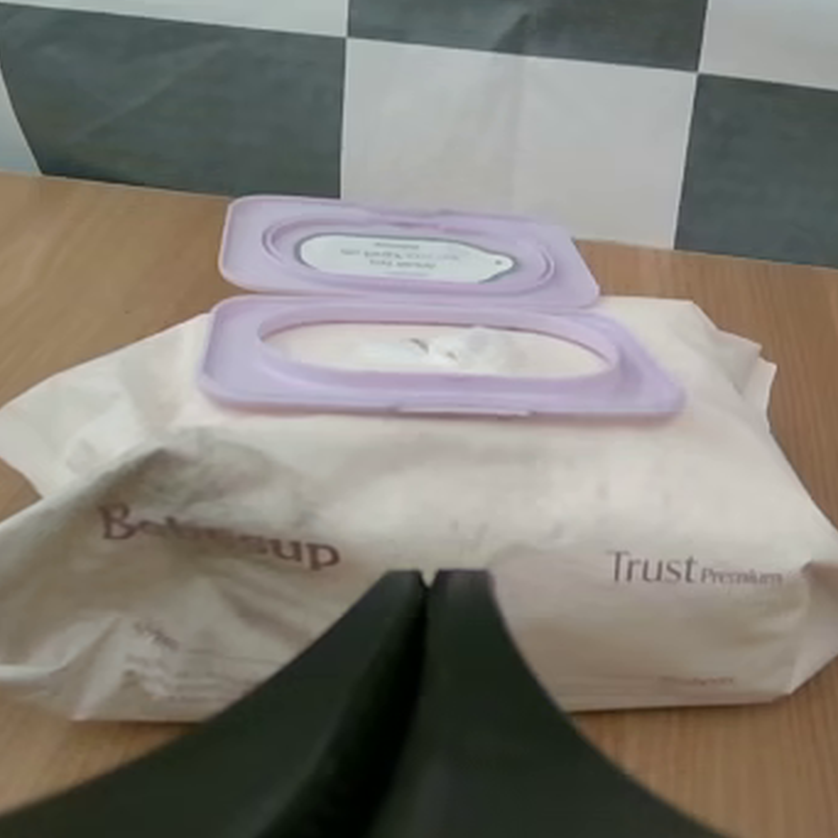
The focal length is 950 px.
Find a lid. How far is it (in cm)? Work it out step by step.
Position in the image: (283, 243)
Endpoints: (224, 240), (584, 266)
Size in pixels = sqrt((584 - 224)^2 + (266 - 240)^2) = 361 px
True size ≈ 11.0 cm
Depth = focal length * true size / size in pixels = 950 * 11.0 / 361 = 28.9 cm
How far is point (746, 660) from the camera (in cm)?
23.4
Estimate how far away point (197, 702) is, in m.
0.220
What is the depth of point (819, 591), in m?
0.224
